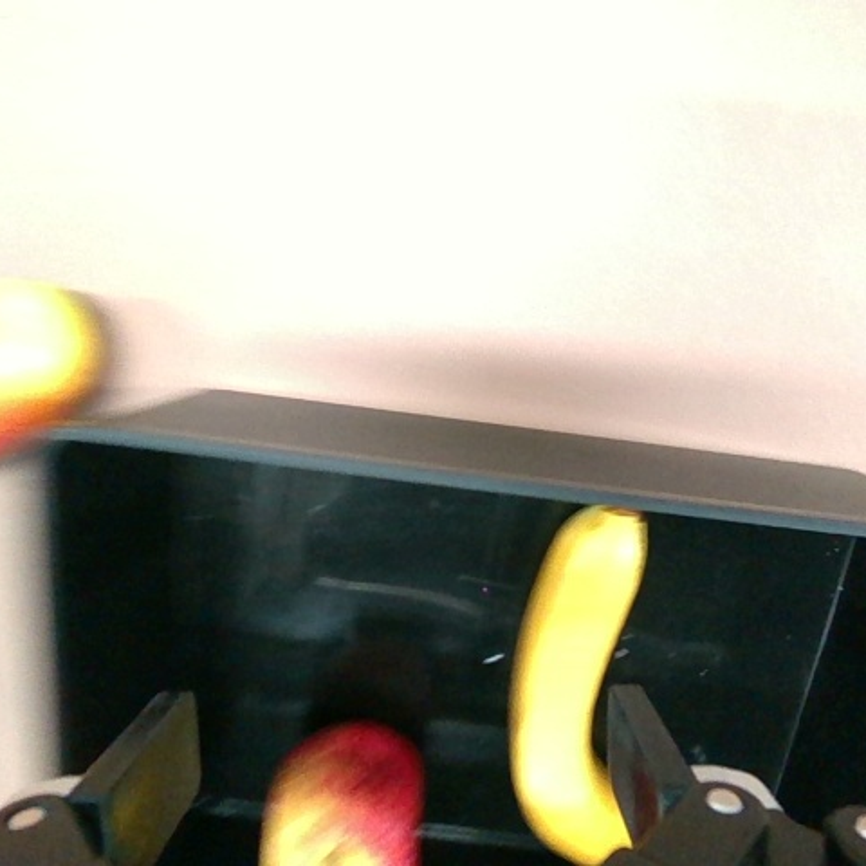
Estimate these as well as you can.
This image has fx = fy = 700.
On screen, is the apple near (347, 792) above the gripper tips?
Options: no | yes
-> no
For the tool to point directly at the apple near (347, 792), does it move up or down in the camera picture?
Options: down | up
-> down
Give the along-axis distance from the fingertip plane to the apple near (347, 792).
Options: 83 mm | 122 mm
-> 122 mm
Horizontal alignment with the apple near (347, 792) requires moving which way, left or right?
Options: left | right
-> left
